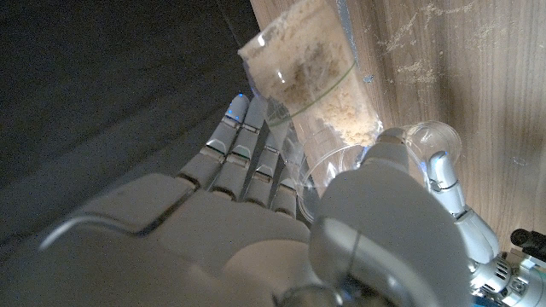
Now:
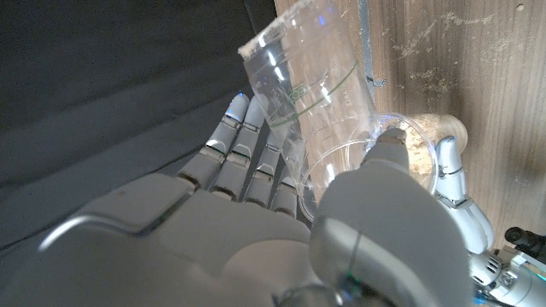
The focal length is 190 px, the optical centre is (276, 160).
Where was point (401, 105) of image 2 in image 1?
[392, 98]
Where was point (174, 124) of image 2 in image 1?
[169, 148]
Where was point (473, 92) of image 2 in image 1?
[462, 80]
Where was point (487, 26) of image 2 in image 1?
[468, 14]
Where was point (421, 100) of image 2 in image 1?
[411, 92]
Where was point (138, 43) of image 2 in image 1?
[123, 75]
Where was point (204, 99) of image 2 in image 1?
[196, 118]
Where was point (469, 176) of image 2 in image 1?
[467, 161]
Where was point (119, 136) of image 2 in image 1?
[117, 170]
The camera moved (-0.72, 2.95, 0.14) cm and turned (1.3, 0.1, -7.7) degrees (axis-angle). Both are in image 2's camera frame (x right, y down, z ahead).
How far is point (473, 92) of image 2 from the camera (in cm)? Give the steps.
Match in image 1: (462, 80)
Lens distortion: small, but non-square pixels can throw off triangulation
Estimated depth ≈ 30.1 cm
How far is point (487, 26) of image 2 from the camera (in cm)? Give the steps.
Match in image 1: (468, 14)
Lens distortion: small, but non-square pixels can throw off triangulation
Estimated depth ≈ 26.5 cm
